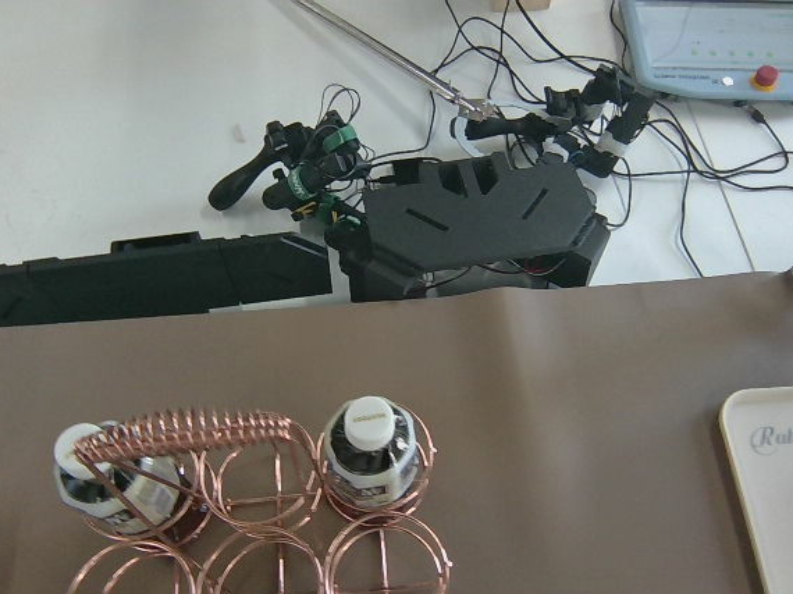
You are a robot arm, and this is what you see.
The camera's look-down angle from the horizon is 60°.
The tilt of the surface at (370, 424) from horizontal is 14°.
